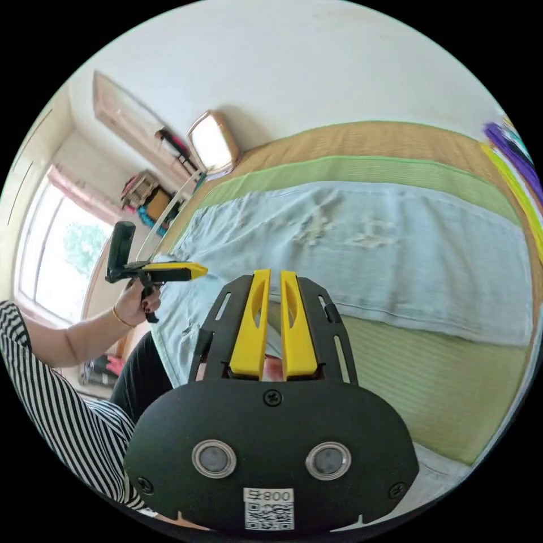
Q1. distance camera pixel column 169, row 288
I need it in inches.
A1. That's 21.3 inches.

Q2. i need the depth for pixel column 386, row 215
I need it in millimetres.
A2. It's roughly 233 millimetres from the lens.

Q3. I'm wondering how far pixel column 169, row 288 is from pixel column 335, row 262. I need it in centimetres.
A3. Roughly 59.0 centimetres in a straight line.

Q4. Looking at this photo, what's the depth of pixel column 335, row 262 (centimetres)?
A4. Approximately 25.6 centimetres.

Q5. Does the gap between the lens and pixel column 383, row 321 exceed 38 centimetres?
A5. Nope

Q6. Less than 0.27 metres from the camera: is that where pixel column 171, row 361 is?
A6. Nope

